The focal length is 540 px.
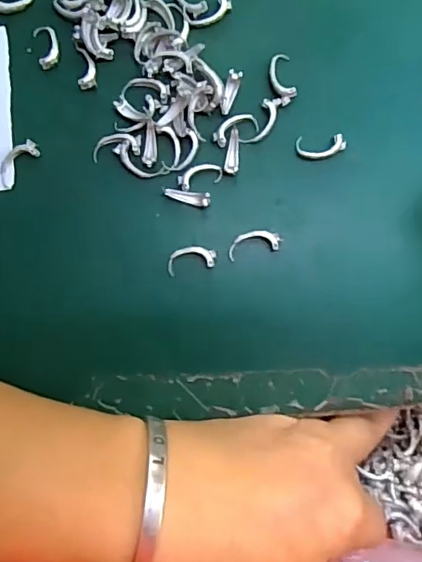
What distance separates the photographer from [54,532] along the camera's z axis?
0.584 ft

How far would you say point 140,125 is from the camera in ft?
0.779

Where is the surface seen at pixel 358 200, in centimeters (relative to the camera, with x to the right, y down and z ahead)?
(6.6, -3.6, 24.5)

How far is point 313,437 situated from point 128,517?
0.266 ft

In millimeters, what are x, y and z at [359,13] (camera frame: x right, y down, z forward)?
(67, -121, 241)

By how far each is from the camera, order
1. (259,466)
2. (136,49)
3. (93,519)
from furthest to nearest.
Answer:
(136,49)
(259,466)
(93,519)

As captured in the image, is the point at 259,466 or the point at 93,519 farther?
the point at 259,466

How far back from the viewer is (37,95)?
0.239 meters

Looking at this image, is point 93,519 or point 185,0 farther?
point 185,0

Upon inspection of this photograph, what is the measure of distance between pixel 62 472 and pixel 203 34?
0.628 ft

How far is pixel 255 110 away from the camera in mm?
240

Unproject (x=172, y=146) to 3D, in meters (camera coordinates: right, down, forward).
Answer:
(-0.017, -0.060, 0.238)

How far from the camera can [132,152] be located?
23.6 centimetres

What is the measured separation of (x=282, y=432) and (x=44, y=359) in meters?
0.107

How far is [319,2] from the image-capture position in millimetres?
241

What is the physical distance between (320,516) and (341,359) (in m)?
0.066

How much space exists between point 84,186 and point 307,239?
0.104 metres

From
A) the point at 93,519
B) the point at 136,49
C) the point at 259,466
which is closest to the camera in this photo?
the point at 93,519

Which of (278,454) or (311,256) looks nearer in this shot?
(278,454)

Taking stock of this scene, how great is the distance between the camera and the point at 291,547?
200 millimetres

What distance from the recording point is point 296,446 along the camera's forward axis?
0.220 m

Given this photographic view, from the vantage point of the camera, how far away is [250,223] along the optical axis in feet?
0.790

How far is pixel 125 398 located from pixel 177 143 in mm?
115
